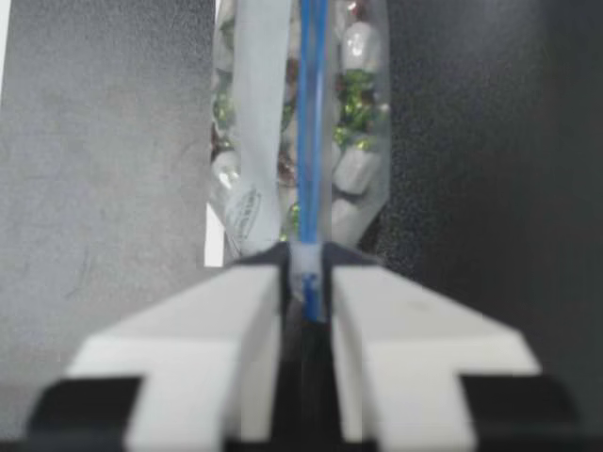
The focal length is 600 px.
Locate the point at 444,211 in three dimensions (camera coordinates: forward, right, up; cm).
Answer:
(29.6, 7.2, 1.2)

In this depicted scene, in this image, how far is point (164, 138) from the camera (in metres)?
0.28

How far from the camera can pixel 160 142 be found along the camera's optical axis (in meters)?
0.28

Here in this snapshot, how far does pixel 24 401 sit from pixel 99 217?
0.09 meters

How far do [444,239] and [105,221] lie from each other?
0.530ft

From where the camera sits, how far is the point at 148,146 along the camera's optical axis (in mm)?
284

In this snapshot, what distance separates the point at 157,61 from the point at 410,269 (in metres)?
0.16

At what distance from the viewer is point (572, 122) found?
308 millimetres

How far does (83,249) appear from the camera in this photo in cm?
27.6

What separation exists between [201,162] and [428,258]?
0.12 meters

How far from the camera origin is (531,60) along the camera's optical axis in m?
0.31

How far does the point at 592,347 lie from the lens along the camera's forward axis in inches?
11.67

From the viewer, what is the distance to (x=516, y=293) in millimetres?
295

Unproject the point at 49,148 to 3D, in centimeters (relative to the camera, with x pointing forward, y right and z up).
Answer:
(27.9, -11.6, 4.0)

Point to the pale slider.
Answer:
(308, 273)
